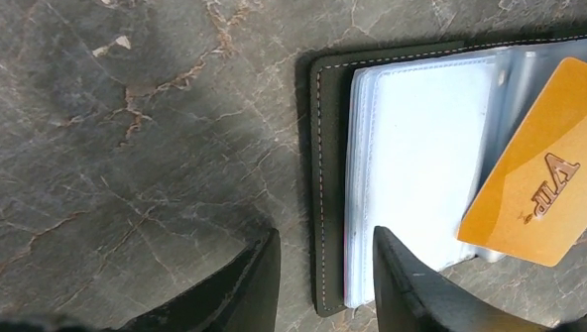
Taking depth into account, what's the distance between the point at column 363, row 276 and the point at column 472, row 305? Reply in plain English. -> 8.9 cm
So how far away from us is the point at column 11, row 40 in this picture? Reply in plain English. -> Looks like 10.3 cm.
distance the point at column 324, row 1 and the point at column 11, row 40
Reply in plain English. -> The distance is about 7.9 cm.
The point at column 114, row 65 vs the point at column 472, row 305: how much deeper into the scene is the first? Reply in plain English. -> Approximately 3.4 cm.
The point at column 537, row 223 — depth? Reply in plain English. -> Maybe 17.7 cm.
